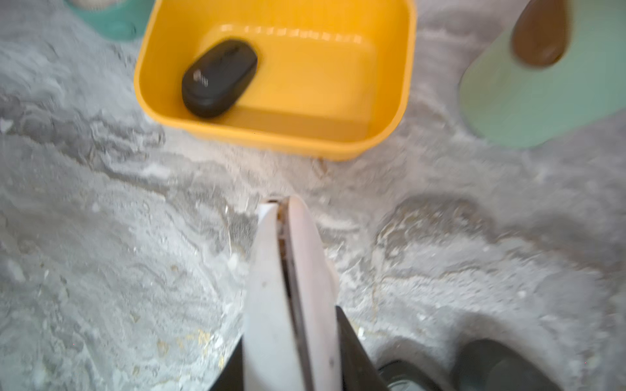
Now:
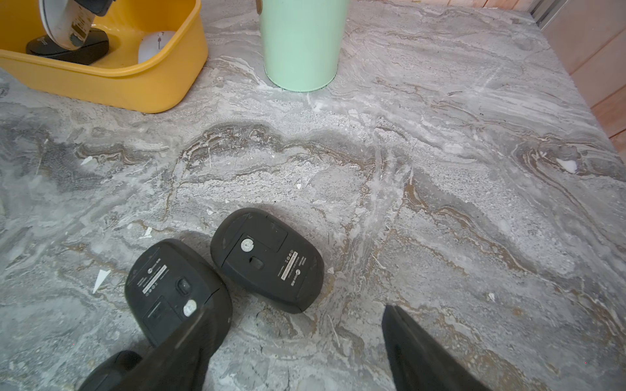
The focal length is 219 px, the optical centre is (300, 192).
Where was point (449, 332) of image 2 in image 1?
out of view
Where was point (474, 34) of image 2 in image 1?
out of view
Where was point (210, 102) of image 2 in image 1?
[396, 162]
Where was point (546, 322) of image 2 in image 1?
out of view
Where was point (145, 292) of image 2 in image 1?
out of view
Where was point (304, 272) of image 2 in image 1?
out of view
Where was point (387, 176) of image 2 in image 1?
out of view
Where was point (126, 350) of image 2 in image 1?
out of view
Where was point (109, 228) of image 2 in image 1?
hidden
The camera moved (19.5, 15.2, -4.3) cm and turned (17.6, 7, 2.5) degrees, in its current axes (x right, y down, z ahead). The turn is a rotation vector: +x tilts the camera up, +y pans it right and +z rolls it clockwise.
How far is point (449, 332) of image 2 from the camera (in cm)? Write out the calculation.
In image 1: out of view, so can't triangulate
Estimated depth ≈ 18.5 cm
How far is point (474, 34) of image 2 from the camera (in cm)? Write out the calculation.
In image 1: out of view, so can't triangulate
Estimated depth ≈ 37.0 cm
